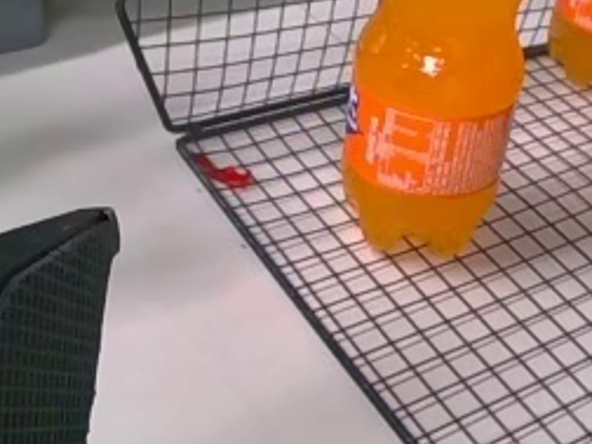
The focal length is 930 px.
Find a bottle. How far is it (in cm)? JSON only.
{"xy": [438, 48], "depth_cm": 31.3}
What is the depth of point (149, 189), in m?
0.392
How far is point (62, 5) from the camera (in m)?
0.492
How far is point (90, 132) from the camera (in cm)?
41.8
